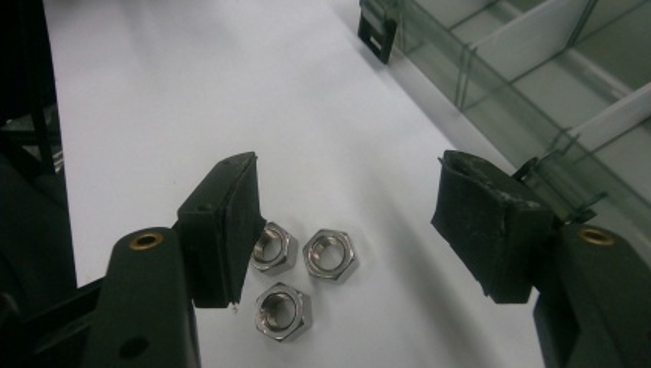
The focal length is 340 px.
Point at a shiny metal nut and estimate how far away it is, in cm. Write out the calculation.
Pixel: (283, 305)
Endpoints: (283, 284), (283, 341)
Size in the image = 341 - 284 = 57 px
True size: about 2.1 cm
Depth = focal length * true size / size in the image = 340 * 2.1 / 57 = 12.5 cm
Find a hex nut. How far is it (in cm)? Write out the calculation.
Pixel: (272, 264)
Endpoints: (264, 273), (287, 231)
Size in the image = sqrt((287 - 264)^2 + (273 - 231)^2) = 48 px
True size: about 2.0 cm
Depth = focal length * true size / size in the image = 340 * 2.0 / 48 = 14.2 cm
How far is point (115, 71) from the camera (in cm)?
24.8
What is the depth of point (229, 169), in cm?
9.2
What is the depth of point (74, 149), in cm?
22.3
